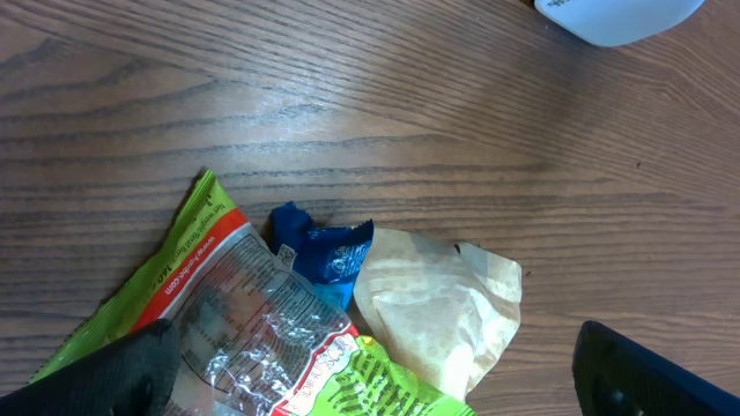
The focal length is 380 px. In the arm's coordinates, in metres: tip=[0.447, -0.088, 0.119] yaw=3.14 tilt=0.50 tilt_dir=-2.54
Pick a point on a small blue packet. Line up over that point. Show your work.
Small blue packet: at (324, 250)
Spot straight below the gripper: (285, 243)
Error right in the image ≈ 0.016 m
Error up in the image ≈ -0.001 m
Image right, in the arm's axes = (cos(yaw), sin(yaw)) = (cos(3.14), sin(3.14)) = (-1.000, 0.002)
Image up, in the arm's axes = (-sin(yaw), cos(yaw)) = (-0.002, -1.000)
Move = error right × image right + error up × image up = 0.016 × (-1.000, 0.002) + (-0.001) × (-0.002, -1.000) = (-0.016, 0.001) m
Goal = tip + move = (0.447, -0.088) + (-0.016, 0.001) = (0.431, -0.087) m
Distance to move = √((-0.016)² + 0.001²) = 0.016 m
Lined up before the move (within 0.02 m)? 0.016 < 0.02, so yes
